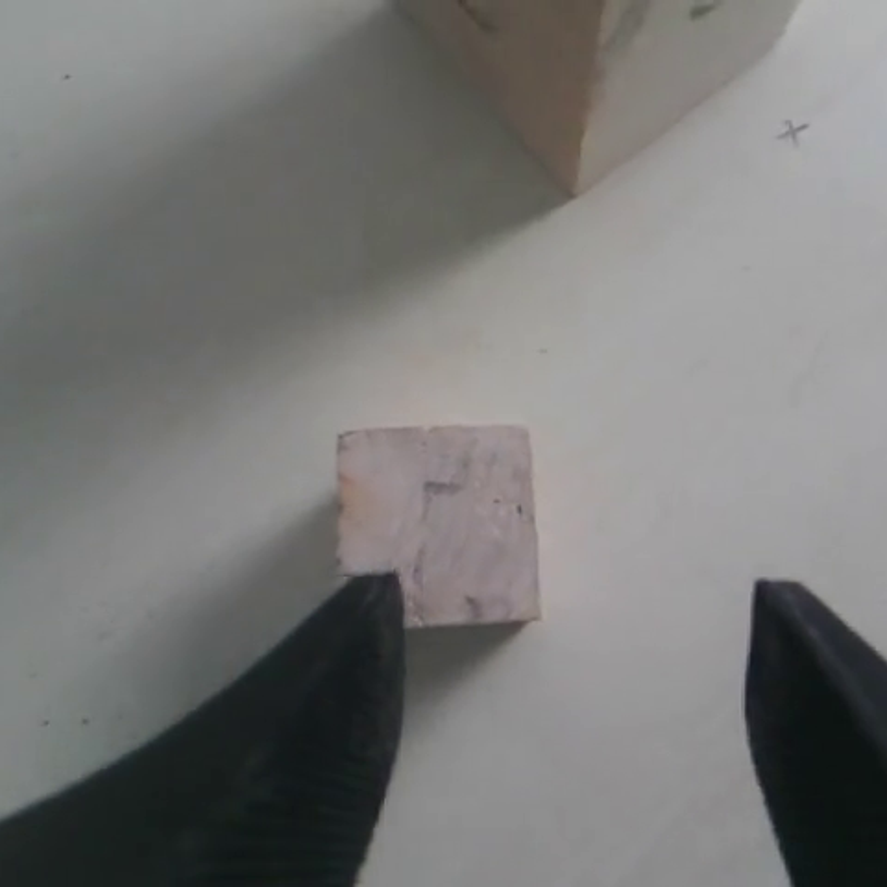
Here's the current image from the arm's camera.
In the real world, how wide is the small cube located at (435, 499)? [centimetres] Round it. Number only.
4
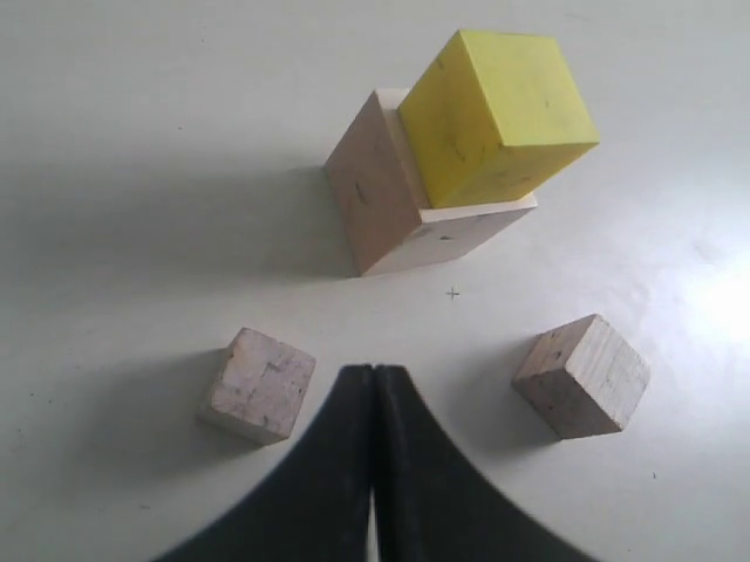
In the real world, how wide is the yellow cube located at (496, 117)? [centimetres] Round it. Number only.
8
